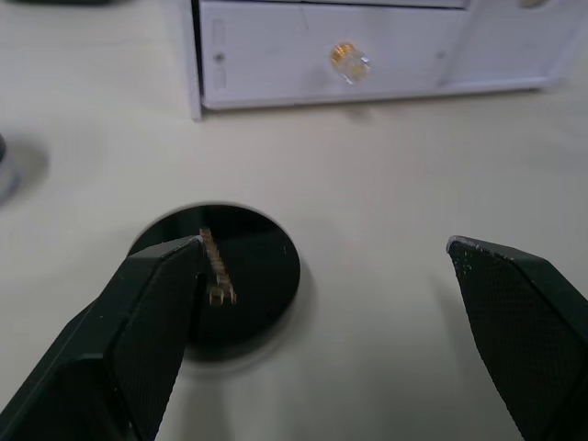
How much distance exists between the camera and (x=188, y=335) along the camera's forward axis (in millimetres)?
92

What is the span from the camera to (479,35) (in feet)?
0.737

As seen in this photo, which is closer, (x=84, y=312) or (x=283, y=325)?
(x=84, y=312)

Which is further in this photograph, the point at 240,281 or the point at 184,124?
the point at 184,124

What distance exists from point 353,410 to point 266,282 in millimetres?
44

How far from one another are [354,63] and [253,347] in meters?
0.162

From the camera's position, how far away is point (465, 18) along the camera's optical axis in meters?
0.207

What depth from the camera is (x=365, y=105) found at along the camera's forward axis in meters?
0.230

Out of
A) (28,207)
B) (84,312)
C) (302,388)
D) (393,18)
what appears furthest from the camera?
(393,18)

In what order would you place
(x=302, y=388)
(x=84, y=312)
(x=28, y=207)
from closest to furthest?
(x=84, y=312)
(x=302, y=388)
(x=28, y=207)

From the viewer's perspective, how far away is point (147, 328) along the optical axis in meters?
0.064

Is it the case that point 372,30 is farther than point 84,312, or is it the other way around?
point 372,30

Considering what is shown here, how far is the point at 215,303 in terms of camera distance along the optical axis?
107 millimetres

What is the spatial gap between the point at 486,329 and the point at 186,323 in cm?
6.8

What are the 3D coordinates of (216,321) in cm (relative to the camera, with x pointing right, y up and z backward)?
(-2.2, -3.0, -10.4)

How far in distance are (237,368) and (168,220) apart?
0.050 m

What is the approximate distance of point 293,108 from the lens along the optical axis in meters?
0.218

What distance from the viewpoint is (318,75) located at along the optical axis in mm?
200

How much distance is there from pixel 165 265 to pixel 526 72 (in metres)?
0.298

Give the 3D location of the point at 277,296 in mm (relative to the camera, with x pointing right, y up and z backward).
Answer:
(-5, -24, -110)

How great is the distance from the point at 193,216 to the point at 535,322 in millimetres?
85

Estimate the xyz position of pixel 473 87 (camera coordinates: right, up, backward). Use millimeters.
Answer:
(127, 92, -252)

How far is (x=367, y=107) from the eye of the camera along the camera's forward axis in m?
0.228
